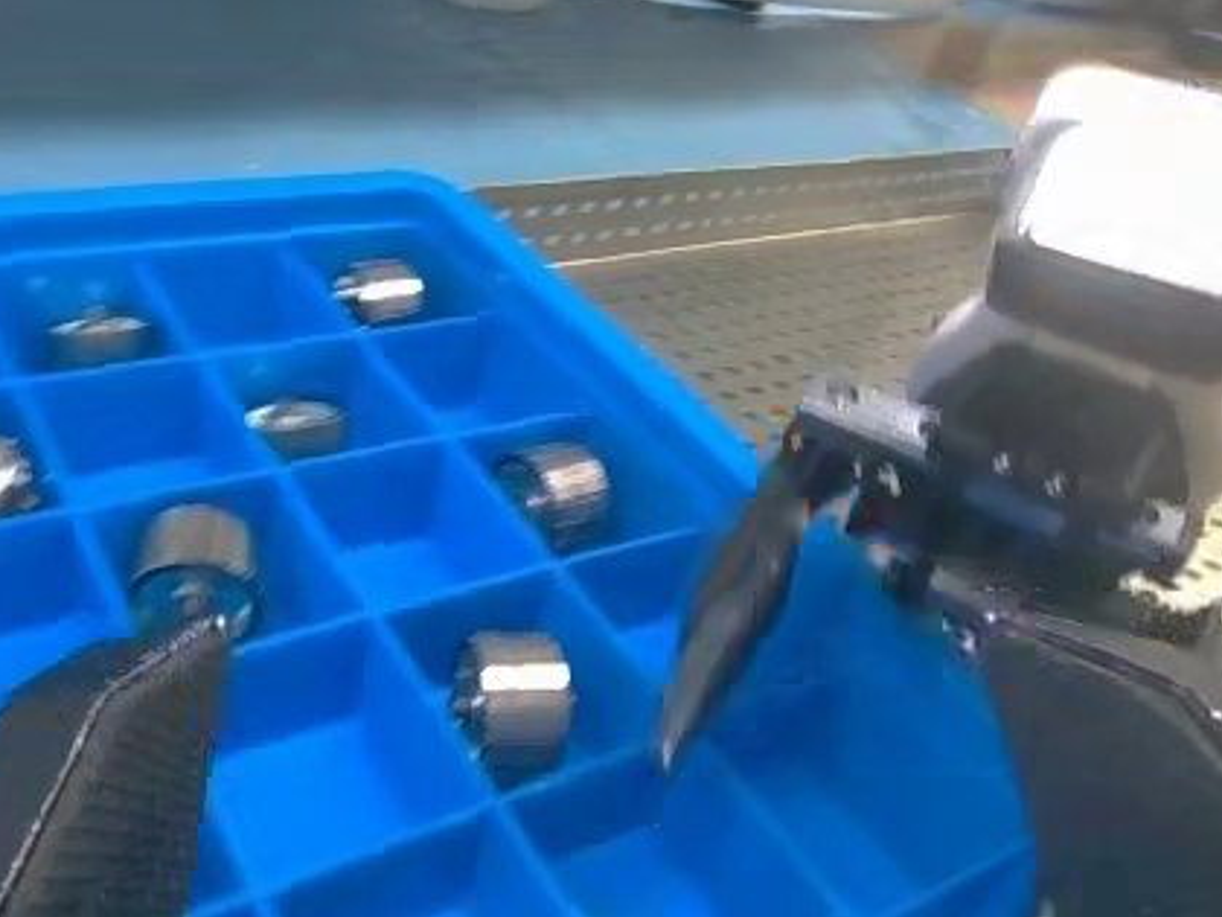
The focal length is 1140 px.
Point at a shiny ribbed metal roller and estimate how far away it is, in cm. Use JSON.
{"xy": [196, 572], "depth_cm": 27.4}
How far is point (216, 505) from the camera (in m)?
0.290
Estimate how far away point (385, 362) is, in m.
0.349
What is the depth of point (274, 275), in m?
0.386
